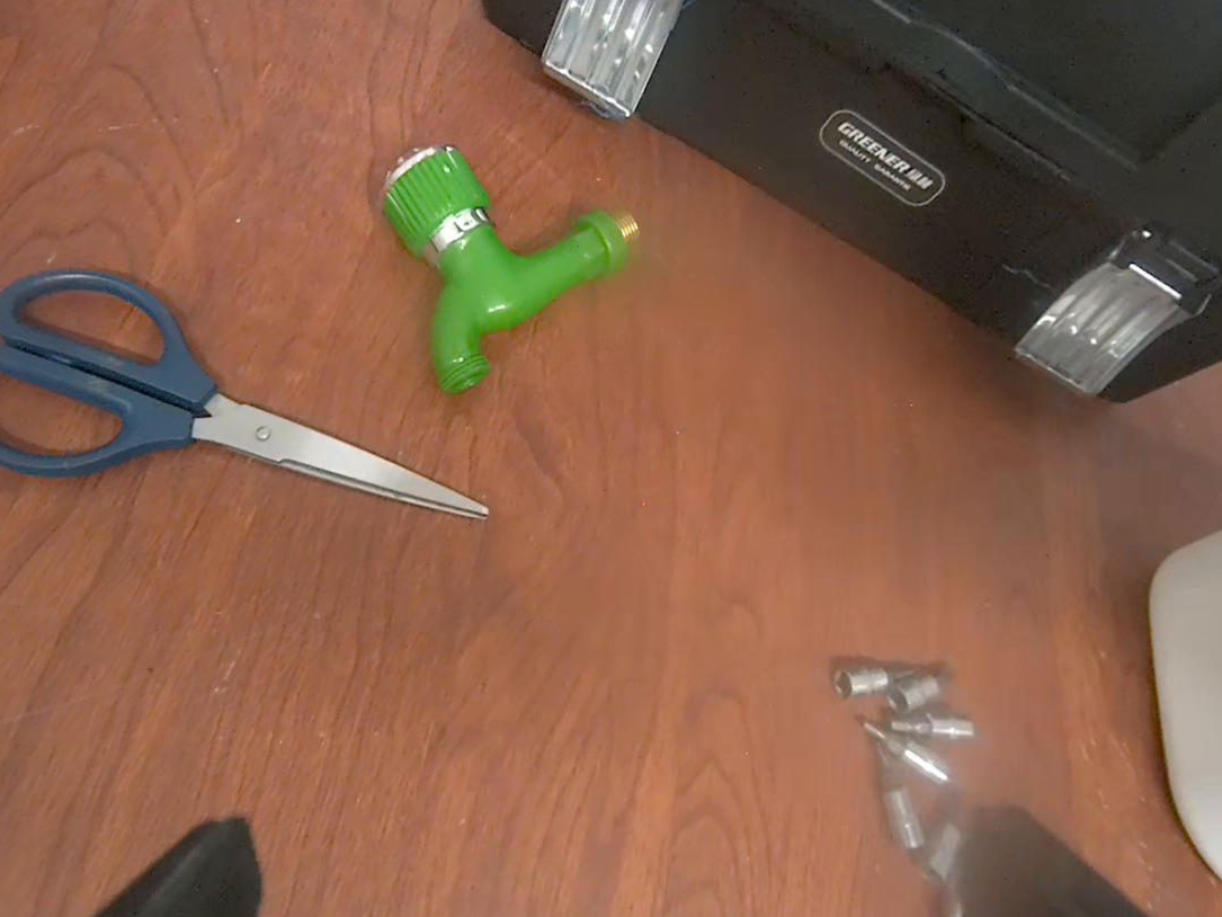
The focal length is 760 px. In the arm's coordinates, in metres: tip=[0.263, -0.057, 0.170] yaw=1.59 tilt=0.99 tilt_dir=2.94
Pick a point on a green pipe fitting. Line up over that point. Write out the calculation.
Green pipe fitting: pixel (501, 287)
Going straight down, the gripper lands at: (449, 835)
Offset right in the image ≈ -0.002 m
Offset up in the image ≈ 0.172 m
Image right, in the arm's axes = (cos(yaw), sin(yaw)) = (cos(1.59), sin(1.59)) = (-0.019, 1.000)
Image up, in the arm's axes = (-sin(yaw), cos(yaw)) = (-1.000, -0.019)
Move = offset right × image right + offset up × image up = -0.002 × (-0.019, 1.000) + 0.172 × (-1.000, -0.019) = (-0.172, -0.005) m
New position = tip + move = (0.263, -0.057) + (-0.172, -0.005) = (0.091, -0.062) m
Distance to move = √((-0.172)² + (-0.005)²) = 0.172 m
Lined up before moving (within 0.02 m)? 0.172 ≥ 0.02, so no
